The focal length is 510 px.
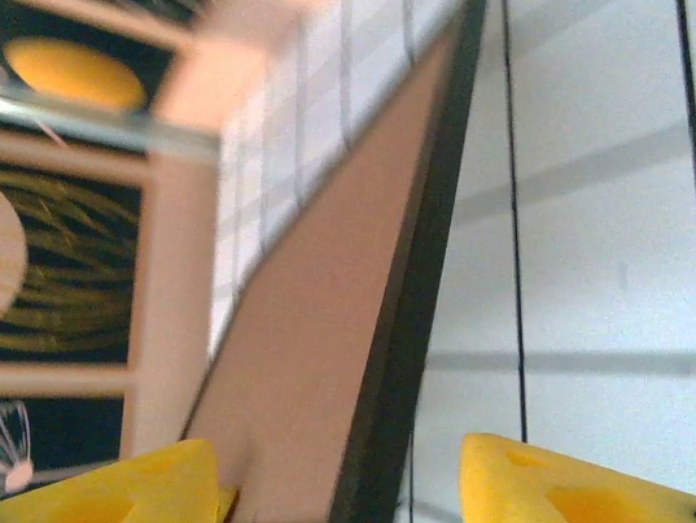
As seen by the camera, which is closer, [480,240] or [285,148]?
[480,240]

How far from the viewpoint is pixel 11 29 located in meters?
0.632

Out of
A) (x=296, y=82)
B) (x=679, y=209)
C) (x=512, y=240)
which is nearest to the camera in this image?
(x=679, y=209)

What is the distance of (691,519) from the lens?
2.43 inches

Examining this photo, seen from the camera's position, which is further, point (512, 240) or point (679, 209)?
point (512, 240)

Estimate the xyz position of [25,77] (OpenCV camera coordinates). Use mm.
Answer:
(-479, -274, 739)

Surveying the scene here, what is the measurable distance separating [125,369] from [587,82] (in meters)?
0.753

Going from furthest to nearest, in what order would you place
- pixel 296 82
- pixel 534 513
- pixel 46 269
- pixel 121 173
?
1. pixel 121 173
2. pixel 46 269
3. pixel 296 82
4. pixel 534 513

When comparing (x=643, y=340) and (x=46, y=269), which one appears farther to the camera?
(x=46, y=269)

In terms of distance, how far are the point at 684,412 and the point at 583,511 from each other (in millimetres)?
189

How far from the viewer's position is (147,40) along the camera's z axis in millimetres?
657

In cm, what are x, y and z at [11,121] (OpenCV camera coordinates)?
(-52.6, -21.9, 77.5)

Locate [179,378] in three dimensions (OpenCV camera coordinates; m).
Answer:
(-0.279, 0.193, 0.829)

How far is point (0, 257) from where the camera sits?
73.6 cm

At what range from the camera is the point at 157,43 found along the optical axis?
660mm

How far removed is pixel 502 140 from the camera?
12.99 inches

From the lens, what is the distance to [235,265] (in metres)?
0.732

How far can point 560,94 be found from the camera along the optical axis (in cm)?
29.7

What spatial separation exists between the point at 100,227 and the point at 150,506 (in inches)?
33.27

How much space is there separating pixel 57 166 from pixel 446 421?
748 mm

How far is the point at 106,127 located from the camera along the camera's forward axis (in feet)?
2.718

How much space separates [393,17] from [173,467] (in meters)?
0.455
